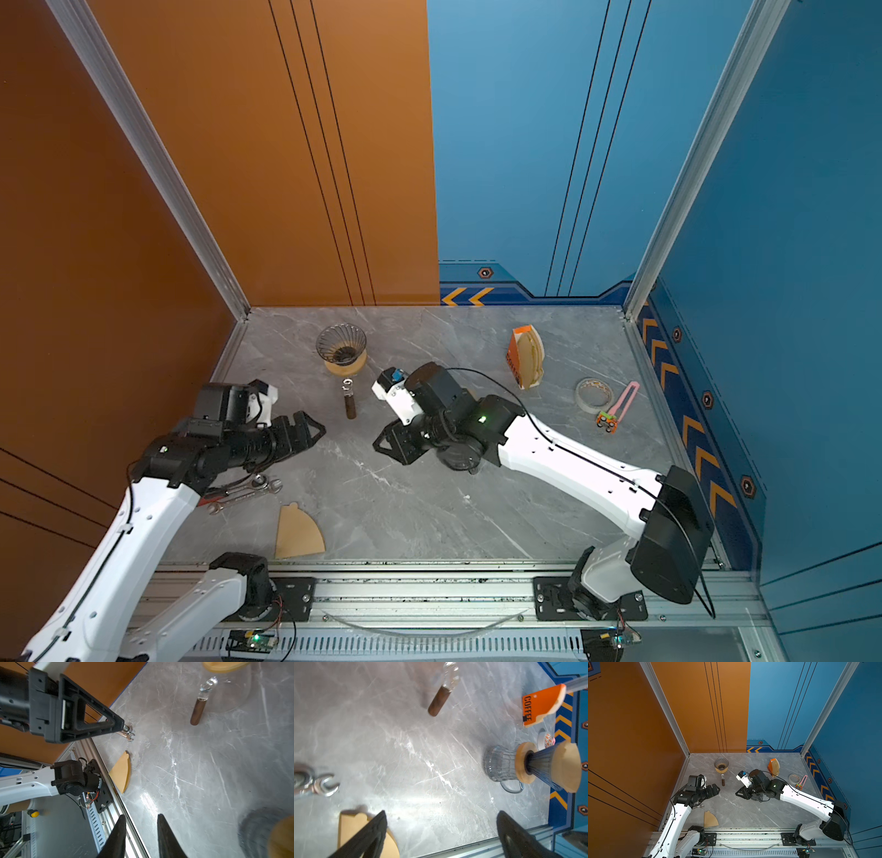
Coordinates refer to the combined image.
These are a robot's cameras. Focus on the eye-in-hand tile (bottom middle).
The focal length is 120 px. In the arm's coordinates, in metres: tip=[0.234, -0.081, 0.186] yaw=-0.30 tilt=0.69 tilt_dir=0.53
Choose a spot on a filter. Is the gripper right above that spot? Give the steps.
Filter: at (353, 828)
Going straight down, the gripper lands at: (399, 777)
Offset right in the image ≈ -0.077 m
Offset up in the image ≈ -0.072 m
Image right, in the arm's axes = (cos(yaw), sin(yaw)) = (cos(-0.30), sin(-0.30)) = (0.955, -0.296)
Image up, in the arm's axes = (-sin(yaw), cos(yaw)) = (0.296, 0.955)
Move = offset right × image right + offset up × image up = -0.077 × (0.955, -0.296) + (-0.072) × (0.296, 0.955) = (-0.095, -0.046) m
Goal = tip + move = (0.234, -0.081) + (-0.095, -0.046) = (0.139, -0.127) m
Length of the move = √((-0.095)² + (-0.046)²) = 0.106 m
Lined up (within 0.02 m)? 0.106 ≥ 0.02, so no
